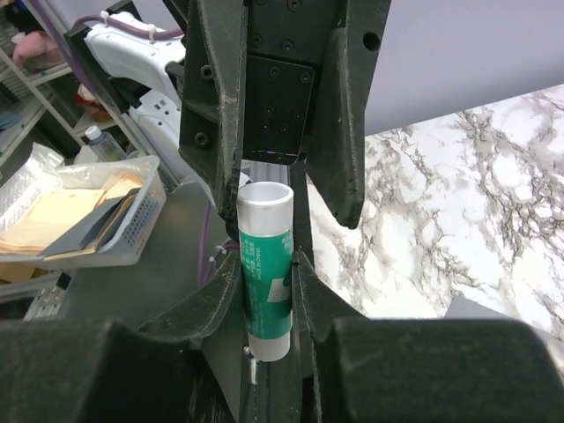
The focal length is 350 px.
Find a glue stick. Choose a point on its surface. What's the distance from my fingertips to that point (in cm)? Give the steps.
Where the fingertips would meet: at (270, 259), depth ≈ 14.9 cm
Glue stick: at (265, 203), depth ≈ 11.0 cm
Forward = object depth − fingertip depth = 11.0 − 14.9 = -3.9 cm
Right of the fingertips ≈ 0.0 cm
Down from the fingertips ≈ -2.3 cm
Straight-line distance = √(forward² + right² + down²) = √((-3.9)² + 0.0² + (-2.3)²) = 4.5 cm
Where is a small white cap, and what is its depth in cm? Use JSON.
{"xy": [92, 132], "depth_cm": 81.0}
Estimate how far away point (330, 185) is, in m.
0.130
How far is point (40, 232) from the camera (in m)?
0.732
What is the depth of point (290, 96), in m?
0.169
